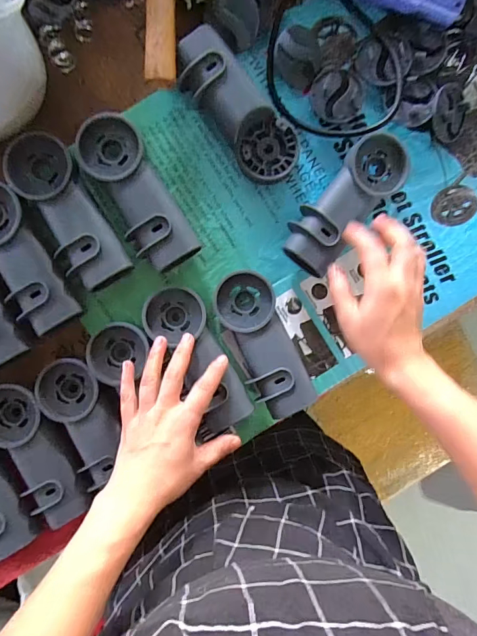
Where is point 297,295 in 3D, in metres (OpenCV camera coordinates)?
(0.068, -0.026, 0.447)

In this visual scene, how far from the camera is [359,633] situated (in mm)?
187

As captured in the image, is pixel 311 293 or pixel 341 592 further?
pixel 311 293

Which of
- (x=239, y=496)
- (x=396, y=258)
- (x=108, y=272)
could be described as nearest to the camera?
(x=396, y=258)

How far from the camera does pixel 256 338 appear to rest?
0.418 m

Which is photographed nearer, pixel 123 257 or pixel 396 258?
pixel 396 258

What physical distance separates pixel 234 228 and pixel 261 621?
34.9 cm

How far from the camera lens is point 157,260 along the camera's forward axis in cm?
40.0

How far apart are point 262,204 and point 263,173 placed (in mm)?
34

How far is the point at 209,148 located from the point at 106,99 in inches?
4.92

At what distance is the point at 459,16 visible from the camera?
406 millimetres

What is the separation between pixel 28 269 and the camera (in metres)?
0.392

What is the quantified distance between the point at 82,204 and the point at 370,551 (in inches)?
17.49

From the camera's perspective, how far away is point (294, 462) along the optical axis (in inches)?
20.53

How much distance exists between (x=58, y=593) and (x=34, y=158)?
388 mm

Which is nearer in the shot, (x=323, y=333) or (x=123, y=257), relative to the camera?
(x=123, y=257)

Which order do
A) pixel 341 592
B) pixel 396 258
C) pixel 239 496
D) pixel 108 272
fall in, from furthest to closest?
pixel 239 496, pixel 108 272, pixel 396 258, pixel 341 592

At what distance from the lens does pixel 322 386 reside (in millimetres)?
460

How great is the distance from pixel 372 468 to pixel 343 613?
59.6cm

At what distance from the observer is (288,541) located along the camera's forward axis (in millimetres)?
356

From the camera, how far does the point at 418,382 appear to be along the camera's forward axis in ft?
1.090

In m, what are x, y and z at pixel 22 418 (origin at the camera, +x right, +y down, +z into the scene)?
(-0.234, 0.109, 0.419)

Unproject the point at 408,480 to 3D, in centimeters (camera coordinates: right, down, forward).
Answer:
(32.6, 31.2, 74.3)
